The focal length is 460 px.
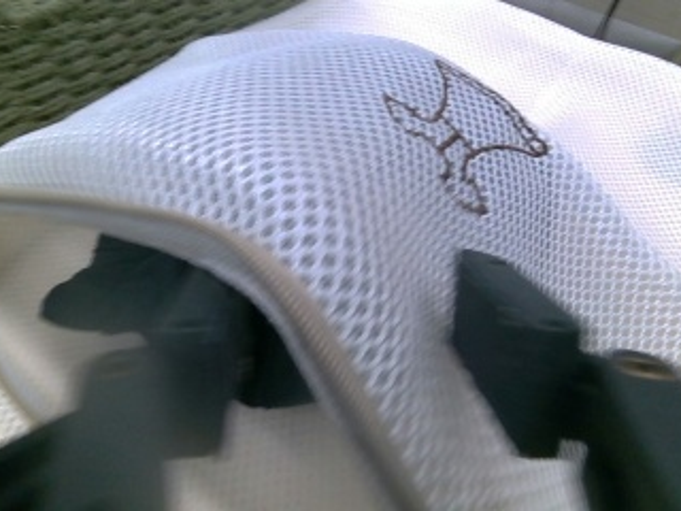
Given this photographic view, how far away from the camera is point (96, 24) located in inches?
9.42

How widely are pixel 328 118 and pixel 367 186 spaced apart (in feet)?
0.097

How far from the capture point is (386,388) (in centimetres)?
9.5

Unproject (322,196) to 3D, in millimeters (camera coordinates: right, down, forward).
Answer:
(-4, -13, 102)

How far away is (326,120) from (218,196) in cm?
5.0

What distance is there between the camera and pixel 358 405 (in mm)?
92

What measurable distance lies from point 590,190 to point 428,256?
3.55 inches

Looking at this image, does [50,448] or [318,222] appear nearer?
[50,448]

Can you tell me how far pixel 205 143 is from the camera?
10.9 centimetres

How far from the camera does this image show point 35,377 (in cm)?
17.8

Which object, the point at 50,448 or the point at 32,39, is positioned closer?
the point at 50,448

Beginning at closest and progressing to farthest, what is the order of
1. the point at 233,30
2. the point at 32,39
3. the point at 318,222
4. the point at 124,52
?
the point at 318,222 < the point at 32,39 < the point at 124,52 < the point at 233,30

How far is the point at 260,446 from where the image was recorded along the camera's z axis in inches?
6.67

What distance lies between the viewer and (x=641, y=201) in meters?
0.252

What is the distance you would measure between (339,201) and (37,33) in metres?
0.216

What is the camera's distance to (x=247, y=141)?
0.113m

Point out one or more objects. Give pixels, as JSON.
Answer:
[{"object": "small dark drawing", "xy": [462, 133]}]

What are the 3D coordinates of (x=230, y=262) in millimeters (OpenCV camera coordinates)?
(-22, 2, 93)
